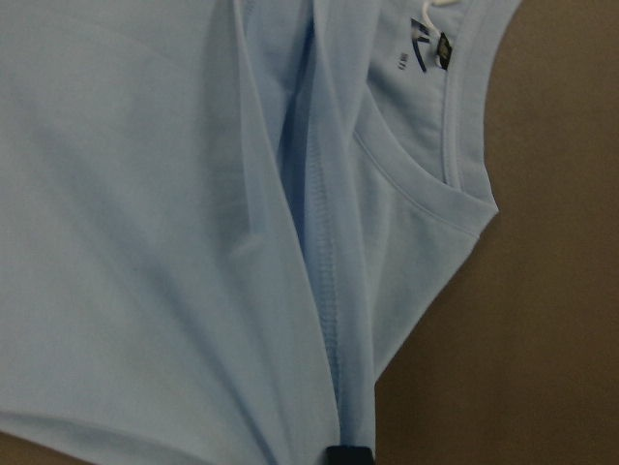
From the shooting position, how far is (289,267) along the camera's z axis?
0.633ft

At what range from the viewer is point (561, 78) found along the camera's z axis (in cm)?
25.8

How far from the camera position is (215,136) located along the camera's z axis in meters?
0.231

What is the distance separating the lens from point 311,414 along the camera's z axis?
162 mm

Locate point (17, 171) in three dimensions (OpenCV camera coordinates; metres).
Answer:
(-0.142, -0.029, 0.217)

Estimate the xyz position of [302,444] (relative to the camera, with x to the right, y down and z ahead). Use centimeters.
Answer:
(-0.3, 7.7, 16.2)

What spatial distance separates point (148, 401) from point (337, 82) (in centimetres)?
18.0

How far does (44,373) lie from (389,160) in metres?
0.190

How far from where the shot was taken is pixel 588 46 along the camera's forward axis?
0.265m

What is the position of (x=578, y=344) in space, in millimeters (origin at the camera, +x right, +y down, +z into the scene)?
(135, 57, 225)

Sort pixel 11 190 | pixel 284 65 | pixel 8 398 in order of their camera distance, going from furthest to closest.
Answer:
pixel 284 65, pixel 11 190, pixel 8 398

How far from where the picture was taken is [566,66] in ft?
0.855

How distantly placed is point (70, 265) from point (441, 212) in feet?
0.599

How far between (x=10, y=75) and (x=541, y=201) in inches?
11.20

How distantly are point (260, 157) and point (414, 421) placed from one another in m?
0.146

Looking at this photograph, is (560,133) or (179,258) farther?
(560,133)

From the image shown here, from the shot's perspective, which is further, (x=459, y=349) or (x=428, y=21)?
(x=428, y=21)

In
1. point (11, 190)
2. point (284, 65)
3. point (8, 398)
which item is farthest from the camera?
point (284, 65)

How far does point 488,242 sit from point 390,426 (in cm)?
10.4

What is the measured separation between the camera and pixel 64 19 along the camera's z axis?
23.8 centimetres

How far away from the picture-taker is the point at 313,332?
6.93 inches

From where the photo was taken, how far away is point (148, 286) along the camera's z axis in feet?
0.687

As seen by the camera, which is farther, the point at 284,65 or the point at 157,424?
the point at 284,65
